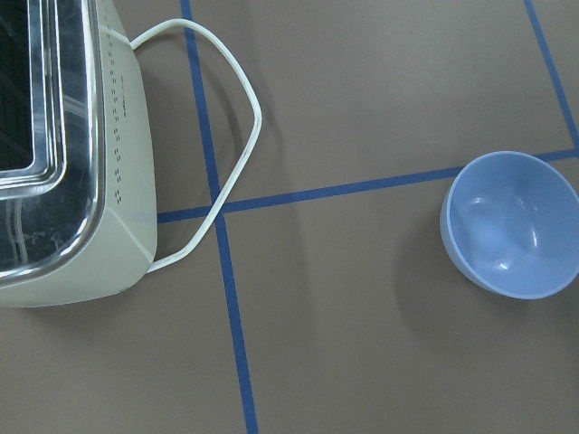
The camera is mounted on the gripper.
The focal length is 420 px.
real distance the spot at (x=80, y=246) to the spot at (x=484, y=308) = 37.4 cm
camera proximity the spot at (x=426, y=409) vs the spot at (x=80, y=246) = the spot at (x=80, y=246)
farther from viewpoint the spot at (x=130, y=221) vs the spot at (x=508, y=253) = the spot at (x=508, y=253)
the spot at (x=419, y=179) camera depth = 44.2 cm
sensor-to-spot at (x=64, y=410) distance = 35.9 cm
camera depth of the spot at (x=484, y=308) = 42.2 cm
